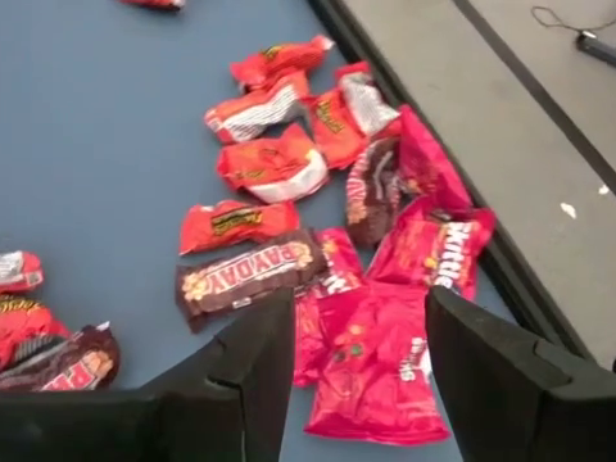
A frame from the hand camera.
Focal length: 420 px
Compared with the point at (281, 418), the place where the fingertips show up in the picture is higher.
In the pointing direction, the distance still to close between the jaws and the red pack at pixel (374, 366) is 9.0 centimeters.
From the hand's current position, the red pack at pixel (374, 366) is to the right.
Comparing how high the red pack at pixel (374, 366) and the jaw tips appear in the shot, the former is lower.
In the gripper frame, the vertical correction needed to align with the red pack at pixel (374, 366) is 9.1 centimeters down.
